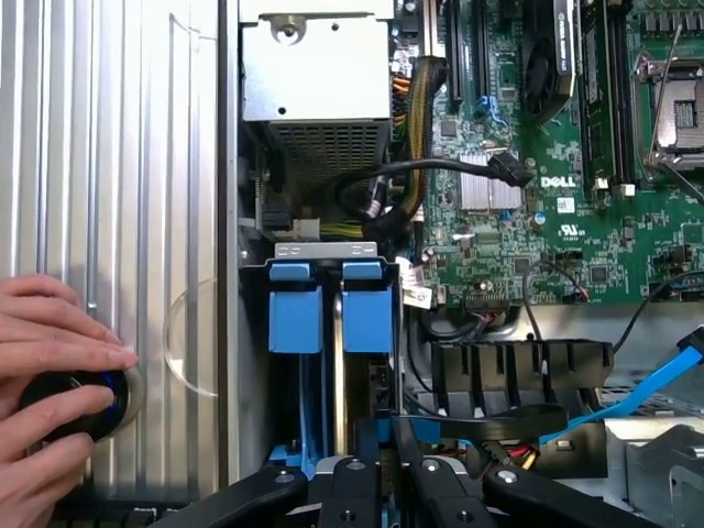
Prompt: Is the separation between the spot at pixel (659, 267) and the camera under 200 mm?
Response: no

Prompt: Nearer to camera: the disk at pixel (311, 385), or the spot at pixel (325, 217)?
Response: disk at pixel (311, 385)

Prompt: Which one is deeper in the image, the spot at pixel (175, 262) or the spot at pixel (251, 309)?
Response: spot at pixel (175, 262)

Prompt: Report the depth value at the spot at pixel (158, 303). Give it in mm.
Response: 348

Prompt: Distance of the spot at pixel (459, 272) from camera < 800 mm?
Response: yes

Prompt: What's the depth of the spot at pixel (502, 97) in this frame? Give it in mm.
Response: 334

